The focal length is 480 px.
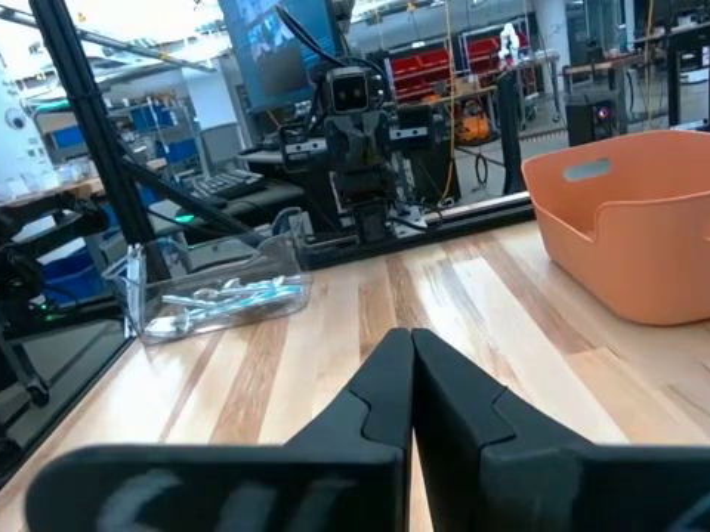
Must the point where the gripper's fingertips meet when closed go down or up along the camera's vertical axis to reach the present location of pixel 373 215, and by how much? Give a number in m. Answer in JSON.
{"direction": "up", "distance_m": 0.099}

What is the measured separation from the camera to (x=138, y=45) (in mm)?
4528

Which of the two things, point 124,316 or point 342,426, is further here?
point 124,316

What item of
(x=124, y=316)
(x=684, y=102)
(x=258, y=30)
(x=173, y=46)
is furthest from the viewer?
(x=173, y=46)

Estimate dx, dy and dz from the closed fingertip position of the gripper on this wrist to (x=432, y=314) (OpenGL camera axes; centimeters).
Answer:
(7.3, -3.4, -42.2)

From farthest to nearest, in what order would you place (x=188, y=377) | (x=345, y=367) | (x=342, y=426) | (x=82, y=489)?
(x=188, y=377)
(x=345, y=367)
(x=342, y=426)
(x=82, y=489)

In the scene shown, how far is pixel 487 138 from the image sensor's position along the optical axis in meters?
5.008

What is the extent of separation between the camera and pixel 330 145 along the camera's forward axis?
56.7 cm

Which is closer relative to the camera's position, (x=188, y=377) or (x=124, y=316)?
(x=188, y=377)

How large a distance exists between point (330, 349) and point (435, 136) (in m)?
0.290

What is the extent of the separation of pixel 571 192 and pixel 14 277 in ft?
2.815

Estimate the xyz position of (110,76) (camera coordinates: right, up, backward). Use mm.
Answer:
(-2319, 1802, -4580)

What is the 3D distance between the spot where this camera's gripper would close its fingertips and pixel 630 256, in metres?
0.345

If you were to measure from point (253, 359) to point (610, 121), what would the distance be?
497.5 centimetres

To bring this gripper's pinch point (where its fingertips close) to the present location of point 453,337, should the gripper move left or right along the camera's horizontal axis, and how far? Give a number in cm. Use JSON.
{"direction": "right", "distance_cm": 8.4}

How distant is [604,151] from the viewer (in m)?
0.592

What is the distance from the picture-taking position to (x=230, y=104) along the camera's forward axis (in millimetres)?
4666

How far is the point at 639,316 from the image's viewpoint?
15.96 inches

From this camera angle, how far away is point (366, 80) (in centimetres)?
57.9

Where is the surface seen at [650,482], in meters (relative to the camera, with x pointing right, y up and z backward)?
(0.021, -0.016, -0.034)

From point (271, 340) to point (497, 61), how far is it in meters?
5.145

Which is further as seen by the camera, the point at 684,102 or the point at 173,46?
the point at 173,46

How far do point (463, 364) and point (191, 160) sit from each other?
5.064 meters

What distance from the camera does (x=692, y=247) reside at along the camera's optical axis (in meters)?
0.358

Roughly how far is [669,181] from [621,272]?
0.817 feet

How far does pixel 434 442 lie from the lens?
82 mm

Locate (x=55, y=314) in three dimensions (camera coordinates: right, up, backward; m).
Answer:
(-0.507, -0.082, -0.819)
